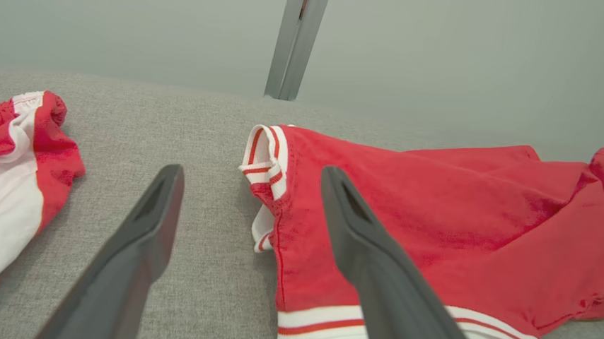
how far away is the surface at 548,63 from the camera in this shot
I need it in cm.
87.3
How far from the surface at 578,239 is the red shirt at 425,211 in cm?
14.3
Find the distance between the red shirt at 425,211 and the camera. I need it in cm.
26.6
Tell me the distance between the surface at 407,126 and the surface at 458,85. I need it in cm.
45.2
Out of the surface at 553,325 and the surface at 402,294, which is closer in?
surface at 402,294
